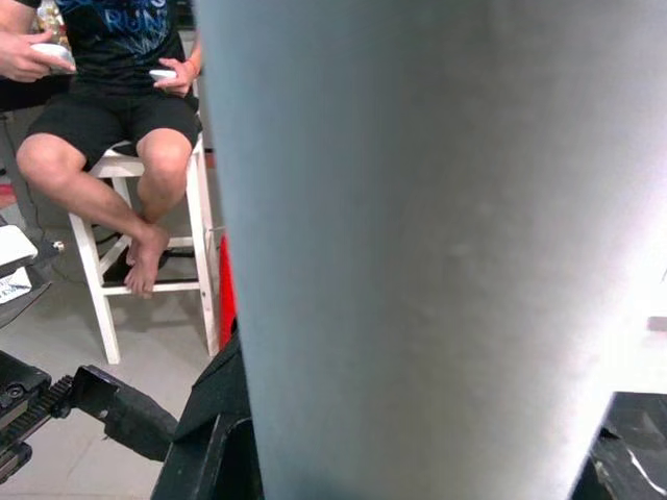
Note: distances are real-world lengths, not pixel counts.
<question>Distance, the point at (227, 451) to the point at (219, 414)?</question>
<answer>approximately 0.6cm</answer>
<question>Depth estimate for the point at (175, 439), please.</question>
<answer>approximately 6.6cm</answer>
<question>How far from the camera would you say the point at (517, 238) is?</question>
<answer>approximately 4.5cm</answer>
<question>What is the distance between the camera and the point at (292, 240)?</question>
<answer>approximately 4.9cm</answer>
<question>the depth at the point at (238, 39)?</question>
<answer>approximately 4.5cm</answer>
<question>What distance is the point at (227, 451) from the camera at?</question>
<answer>approximately 6.2cm</answer>
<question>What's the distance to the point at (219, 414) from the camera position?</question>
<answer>approximately 6.6cm</answer>
